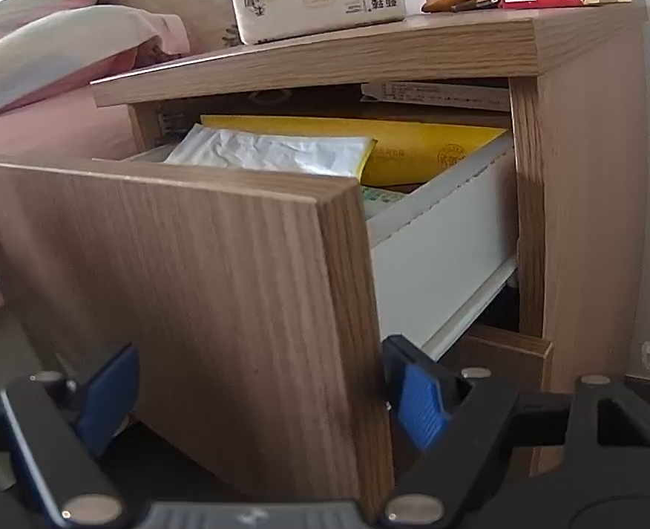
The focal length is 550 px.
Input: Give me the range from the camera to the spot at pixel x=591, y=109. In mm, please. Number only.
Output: 320
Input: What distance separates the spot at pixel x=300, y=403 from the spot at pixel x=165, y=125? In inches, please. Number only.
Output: 16.8
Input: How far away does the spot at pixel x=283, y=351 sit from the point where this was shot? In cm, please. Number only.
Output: 13.6
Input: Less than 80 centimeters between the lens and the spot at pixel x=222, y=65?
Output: yep
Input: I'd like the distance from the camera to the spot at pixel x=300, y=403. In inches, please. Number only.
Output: 5.5
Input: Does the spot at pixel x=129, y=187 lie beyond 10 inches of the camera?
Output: nope
